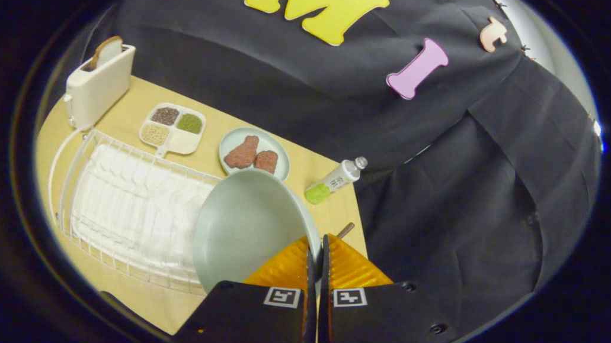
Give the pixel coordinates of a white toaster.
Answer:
(99, 83)

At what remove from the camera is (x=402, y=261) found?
2.440 ft

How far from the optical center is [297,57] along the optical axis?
0.470m

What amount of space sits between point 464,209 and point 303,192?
26.95 inches

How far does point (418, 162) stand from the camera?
2.735 ft

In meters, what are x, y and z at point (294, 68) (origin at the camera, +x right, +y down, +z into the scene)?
(-0.040, -0.360, 0.505)

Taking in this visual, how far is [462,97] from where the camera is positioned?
568mm

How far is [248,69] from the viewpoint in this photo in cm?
48.5

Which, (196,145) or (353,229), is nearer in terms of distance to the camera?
(196,145)

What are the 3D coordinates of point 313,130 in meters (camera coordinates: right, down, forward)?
(0.031, -0.181, 0.730)

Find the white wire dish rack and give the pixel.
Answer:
(126,210)

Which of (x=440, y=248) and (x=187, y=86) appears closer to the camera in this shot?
(x=187, y=86)

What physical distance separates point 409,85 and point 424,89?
0.080m

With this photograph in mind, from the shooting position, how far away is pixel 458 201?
24.36 inches

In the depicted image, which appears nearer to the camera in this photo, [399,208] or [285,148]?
[285,148]

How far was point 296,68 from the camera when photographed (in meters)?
0.505

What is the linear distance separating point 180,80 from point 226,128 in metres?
0.273

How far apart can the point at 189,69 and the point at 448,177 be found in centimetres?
112.9

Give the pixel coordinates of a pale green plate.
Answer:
(245,228)

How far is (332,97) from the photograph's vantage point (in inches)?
23.88
